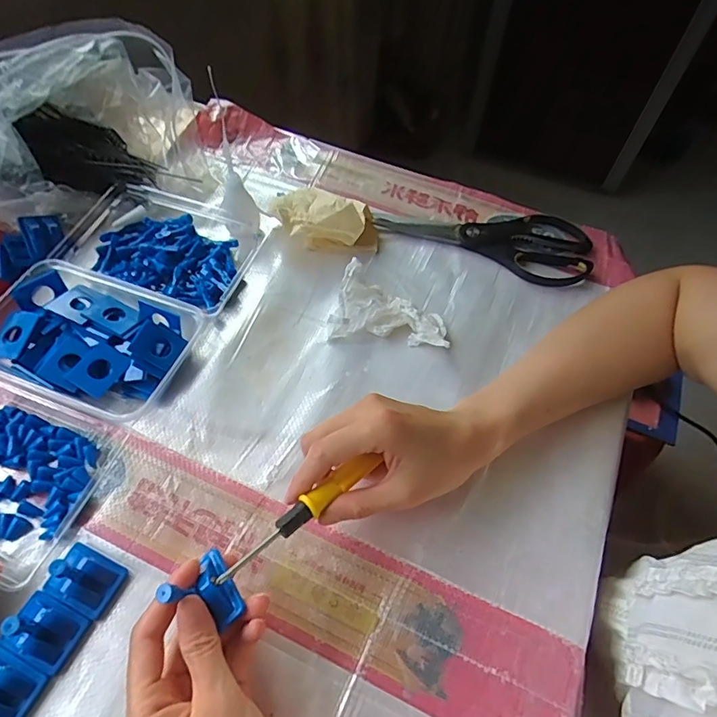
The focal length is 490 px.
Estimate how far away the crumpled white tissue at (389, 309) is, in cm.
43.8
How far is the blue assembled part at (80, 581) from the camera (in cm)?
31.4
